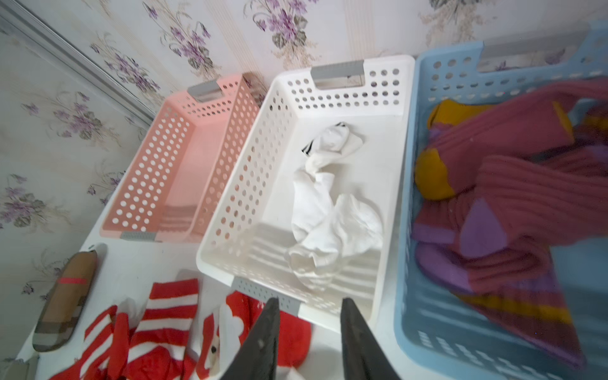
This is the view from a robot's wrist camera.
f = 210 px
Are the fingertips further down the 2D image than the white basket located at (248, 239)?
Yes.
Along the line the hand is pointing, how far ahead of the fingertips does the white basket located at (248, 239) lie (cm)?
19.3 cm.
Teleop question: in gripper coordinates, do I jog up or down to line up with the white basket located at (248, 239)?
Down.
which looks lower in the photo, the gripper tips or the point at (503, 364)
The point at (503, 364).
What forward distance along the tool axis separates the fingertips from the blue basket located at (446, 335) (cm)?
6.3 cm.
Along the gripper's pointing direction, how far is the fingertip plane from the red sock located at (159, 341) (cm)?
11.1 cm.
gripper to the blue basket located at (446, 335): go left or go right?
Right.
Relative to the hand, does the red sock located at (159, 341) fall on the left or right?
Left.
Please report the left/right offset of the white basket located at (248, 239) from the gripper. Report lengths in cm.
Left 8.9 cm.
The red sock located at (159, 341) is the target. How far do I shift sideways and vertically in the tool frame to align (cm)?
Left 20.4 cm, down 21.9 cm.
